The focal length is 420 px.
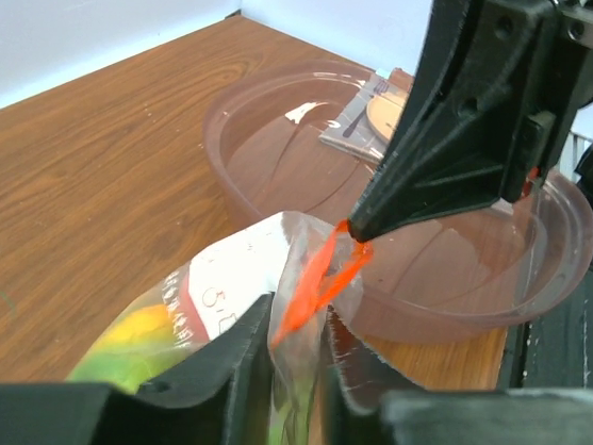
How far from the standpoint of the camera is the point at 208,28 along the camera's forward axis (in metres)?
0.867

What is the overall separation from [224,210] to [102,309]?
0.177 metres

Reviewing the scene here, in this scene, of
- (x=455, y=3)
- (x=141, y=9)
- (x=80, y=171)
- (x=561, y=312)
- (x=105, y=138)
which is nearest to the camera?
(x=455, y=3)

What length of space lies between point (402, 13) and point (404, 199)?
76.0 cm

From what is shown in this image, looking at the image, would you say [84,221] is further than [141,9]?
No

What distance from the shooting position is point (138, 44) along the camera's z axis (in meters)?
0.752

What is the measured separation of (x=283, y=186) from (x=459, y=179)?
1.197ft

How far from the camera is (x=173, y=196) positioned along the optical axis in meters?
0.514

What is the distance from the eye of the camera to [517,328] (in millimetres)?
446

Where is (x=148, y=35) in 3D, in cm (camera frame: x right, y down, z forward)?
(-26.6, -33.7, 77.0)

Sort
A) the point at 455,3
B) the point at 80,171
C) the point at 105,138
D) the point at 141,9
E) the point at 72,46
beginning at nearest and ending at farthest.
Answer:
the point at 455,3 → the point at 80,171 → the point at 105,138 → the point at 72,46 → the point at 141,9

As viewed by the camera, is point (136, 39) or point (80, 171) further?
point (136, 39)

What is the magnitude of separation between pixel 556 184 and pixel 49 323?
0.566m

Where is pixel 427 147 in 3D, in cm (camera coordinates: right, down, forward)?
(6.0, -3.4, 18.8)

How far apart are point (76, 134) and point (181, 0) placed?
0.393 metres

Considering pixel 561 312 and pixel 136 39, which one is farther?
pixel 136 39

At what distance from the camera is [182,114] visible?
63.7 centimetres

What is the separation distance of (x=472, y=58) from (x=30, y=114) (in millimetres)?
602

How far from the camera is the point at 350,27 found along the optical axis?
89.2cm

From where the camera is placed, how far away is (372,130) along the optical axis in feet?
2.204

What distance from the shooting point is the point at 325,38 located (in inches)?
36.88

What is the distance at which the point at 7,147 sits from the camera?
53.2 centimetres

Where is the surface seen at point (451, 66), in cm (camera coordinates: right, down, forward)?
(6.8, -6.8, 18.0)
